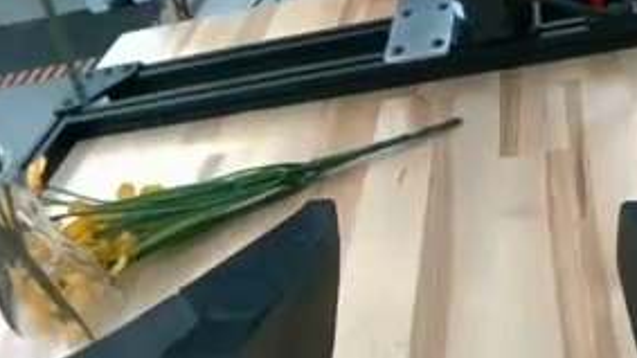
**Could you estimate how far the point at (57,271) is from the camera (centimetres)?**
approx. 39.0cm

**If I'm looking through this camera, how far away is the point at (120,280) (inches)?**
approx. 18.9in

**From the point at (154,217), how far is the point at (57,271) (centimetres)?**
approx. 9.7cm

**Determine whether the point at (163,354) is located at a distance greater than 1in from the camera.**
yes

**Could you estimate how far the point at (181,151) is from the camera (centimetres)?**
approx. 57.3cm

